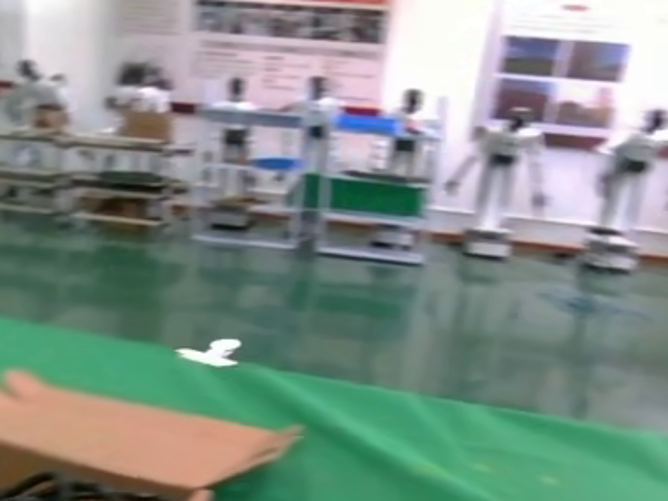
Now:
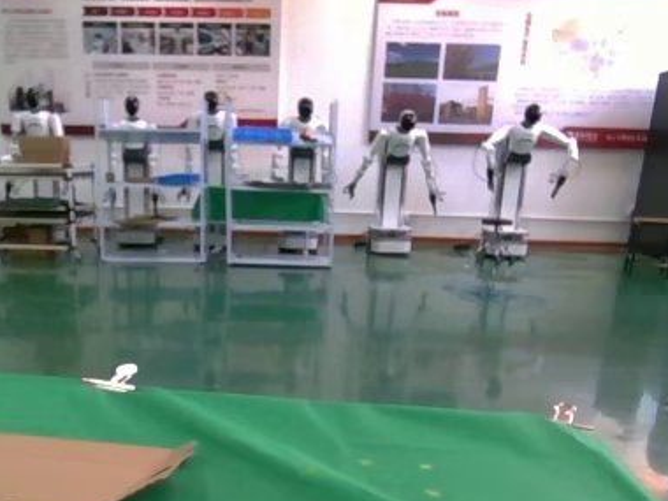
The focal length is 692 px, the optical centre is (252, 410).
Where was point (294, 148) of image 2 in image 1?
[397, 140]
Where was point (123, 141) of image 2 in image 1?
[225, 121]
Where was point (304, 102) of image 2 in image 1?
[412, 93]
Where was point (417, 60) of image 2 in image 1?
[535, 56]
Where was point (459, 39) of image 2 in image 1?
[584, 36]
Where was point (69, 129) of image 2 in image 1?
[172, 106]
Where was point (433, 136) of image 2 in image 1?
[546, 136]
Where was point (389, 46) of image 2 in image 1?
[506, 40]
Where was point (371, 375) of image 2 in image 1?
[452, 380]
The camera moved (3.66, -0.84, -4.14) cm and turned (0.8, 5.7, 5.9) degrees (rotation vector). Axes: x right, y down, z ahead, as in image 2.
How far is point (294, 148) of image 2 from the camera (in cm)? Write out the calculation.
In image 1: (397, 140)
Lens distortion: small
Without the rotation = (397, 140) rotated by (-0.8, -5.7, -5.9) degrees = (299, 145)
Shift in x = 299 - 294 = 5 px, too small to triangulate
Depth ~ 505.6 cm
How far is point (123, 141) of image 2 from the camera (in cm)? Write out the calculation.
In image 1: (225, 121)
Lens distortion: small
Without the rotation = (225, 121) rotated by (-0.8, -5.7, -5.9) degrees = (127, 137)
Shift in x = 127 - 123 = 4 px, too small to triangulate
Depth ~ 513.9 cm
